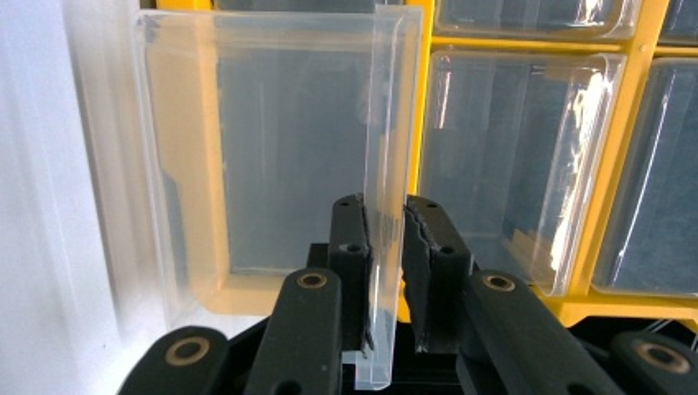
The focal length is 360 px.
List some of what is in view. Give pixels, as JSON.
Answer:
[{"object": "clear drawer", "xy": [272, 155]}]

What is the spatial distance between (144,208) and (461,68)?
0.483 ft

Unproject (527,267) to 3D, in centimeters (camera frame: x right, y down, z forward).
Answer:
(9.7, 3.8, 19.2)

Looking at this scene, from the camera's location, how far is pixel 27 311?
0.099 metres

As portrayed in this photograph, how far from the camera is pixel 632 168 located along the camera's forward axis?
0.164 m

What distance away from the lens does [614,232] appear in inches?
6.81

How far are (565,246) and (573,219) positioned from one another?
0.014 meters

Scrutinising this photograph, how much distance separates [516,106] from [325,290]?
146 millimetres

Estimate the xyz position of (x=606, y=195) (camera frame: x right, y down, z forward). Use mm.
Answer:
(122, -1, 168)

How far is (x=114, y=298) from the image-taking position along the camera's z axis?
0.441 feet

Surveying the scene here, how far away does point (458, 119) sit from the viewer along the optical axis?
0.171 meters

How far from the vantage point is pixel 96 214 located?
4.85 inches

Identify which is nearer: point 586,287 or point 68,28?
point 68,28

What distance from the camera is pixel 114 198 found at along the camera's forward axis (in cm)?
13.2

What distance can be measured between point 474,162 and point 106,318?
0.172m

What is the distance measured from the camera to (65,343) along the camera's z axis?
112 millimetres

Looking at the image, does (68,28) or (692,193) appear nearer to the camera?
(68,28)

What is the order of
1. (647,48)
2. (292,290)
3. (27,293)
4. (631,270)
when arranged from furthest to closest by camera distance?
(631,270) → (647,48) → (27,293) → (292,290)
